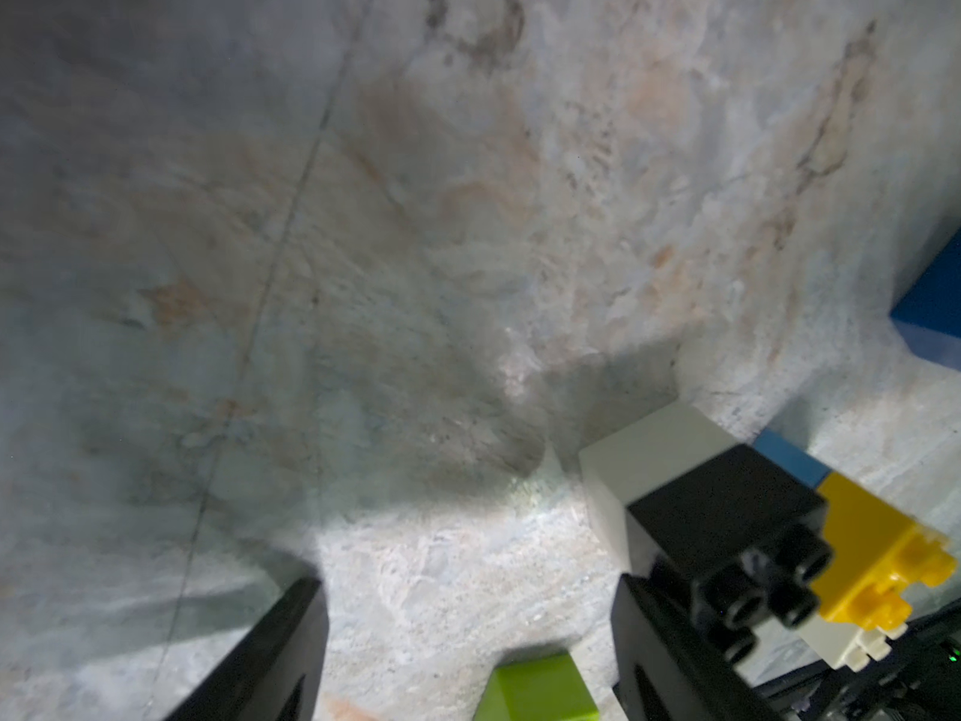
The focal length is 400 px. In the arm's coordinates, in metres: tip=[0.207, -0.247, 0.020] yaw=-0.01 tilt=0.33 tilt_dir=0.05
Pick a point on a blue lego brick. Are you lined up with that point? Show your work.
Blue lego brick: at (941, 311)
Going straight down, the gripper lands at: (453, 554)
Gap right in the picture: about 0.142 m
Gap up in the picture: about 0.050 m
Picture right, in the arm's axes = (cos(yaw), sin(yaw)) = (cos(-0.01), sin(-0.01)) = (1.000, -0.010)
Picture up, in the arm's axes = (-sin(yaw), cos(yaw)) = (0.010, 1.000)
Move = gap right * picture right + gap up * picture up = 0.142 * (1.000, -0.010) + 0.050 * (0.010, 1.000) = (0.142, 0.049) m
Goal = tip + move = (0.207, -0.247) + (0.142, 0.049) = (0.349, -0.198) m
Length of the move = sqrt(0.142^2 + 0.049^2) = 0.150 m
Lined up (within 0.02 m)? 0.150 >= 0.02, so no
